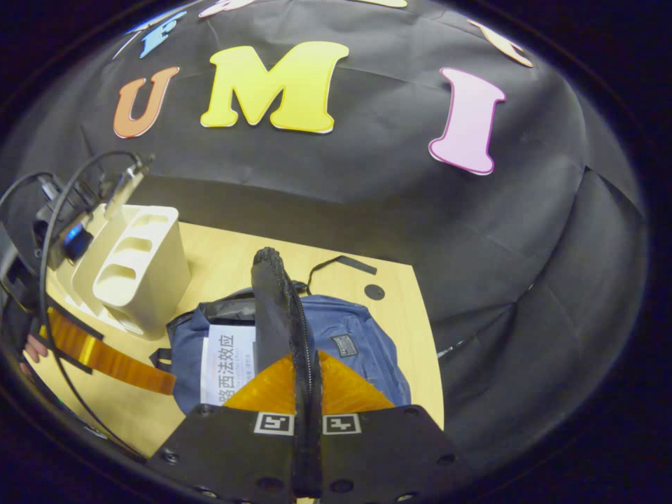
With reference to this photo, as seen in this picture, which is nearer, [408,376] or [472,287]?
[408,376]

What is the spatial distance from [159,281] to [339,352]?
36.9 cm

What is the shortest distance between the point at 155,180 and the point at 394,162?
73.1 cm

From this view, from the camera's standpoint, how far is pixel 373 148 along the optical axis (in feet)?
1.555

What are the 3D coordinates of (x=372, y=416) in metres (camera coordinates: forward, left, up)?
(0.065, -0.016, -0.068)

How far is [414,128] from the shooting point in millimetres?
422

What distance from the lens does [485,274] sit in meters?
0.614

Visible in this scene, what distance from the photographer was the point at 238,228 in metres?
0.686

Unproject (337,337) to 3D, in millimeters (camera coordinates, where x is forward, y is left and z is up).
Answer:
(398, -7, -175)

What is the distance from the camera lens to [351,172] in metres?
0.520

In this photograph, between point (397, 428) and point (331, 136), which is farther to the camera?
point (331, 136)

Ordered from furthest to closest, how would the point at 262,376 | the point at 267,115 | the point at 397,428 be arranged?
1. the point at 267,115
2. the point at 262,376
3. the point at 397,428

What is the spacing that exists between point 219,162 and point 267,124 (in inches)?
7.06

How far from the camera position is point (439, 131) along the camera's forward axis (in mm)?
408

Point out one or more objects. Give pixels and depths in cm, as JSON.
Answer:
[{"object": "blue schoolbag", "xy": [352, 343], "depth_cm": 38.9}, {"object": "cream bookshelf", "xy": [142, 269], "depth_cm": 28.0}]

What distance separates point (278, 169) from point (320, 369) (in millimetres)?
543

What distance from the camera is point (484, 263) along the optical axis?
0.596 meters

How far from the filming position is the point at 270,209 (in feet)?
2.019
